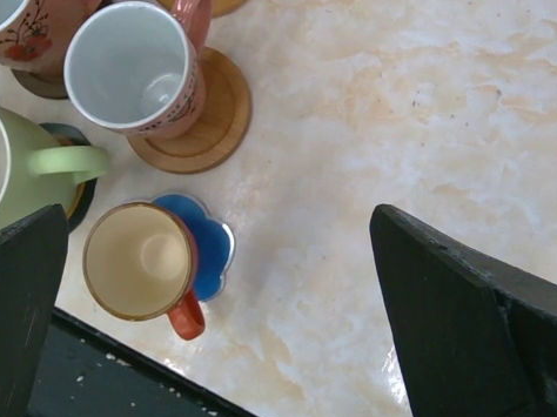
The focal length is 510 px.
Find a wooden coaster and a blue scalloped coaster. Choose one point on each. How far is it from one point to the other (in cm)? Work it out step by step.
Wooden coaster: pixel (217, 121), depth ≈ 34.0 cm
Blue scalloped coaster: pixel (213, 237), depth ≈ 33.4 cm
Offset across the image ≈ 7.7 cm
Depth offset = 34.0 - 33.4 = 0.6 cm
Total distance = √(offset across the image² + depth offset²) = √(7.7² + 0.6²) = 7.7 cm
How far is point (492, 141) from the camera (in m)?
0.32
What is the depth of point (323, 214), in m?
0.33
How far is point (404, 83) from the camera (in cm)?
33.2
